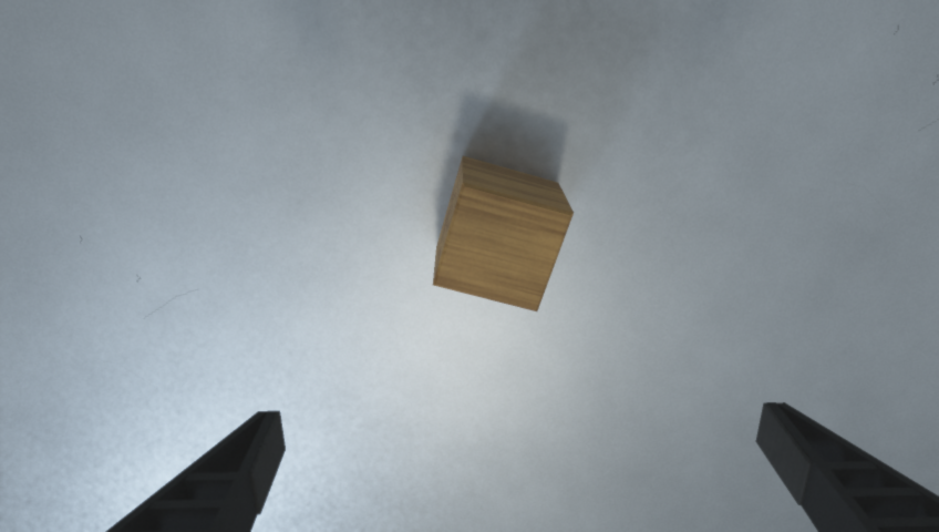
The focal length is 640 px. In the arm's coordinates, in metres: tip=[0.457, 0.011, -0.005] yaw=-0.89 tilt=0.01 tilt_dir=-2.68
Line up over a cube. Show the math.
Cube: at (501, 234)
Where the gripper would land: (501, 280)
Offset right in the picture ≈ -0.001 m
Offset up in the picture ≈ 0.013 m
Picture right, in the arm's axes = (cos(yaw), sin(yaw)) = (cos(-0.89), sin(-0.89)) = (0.629, -0.777)
Picture up, in the arm's axes = (-sin(yaw), cos(yaw)) = (0.777, 0.629)
Move = offset right × picture right + offset up × picture up = -0.001 × (0.629, -0.777) + 0.013 × (0.777, 0.629) = (0.009, 0.009) m
New position = tip + move = (0.457, 0.011) + (0.009, 0.009) = (0.466, 0.020) m
Length of the move = √(0.009² + 0.009²) = 0.013 m
Already lined up (within 0.02 m)? 0.013 < 0.02, so yes
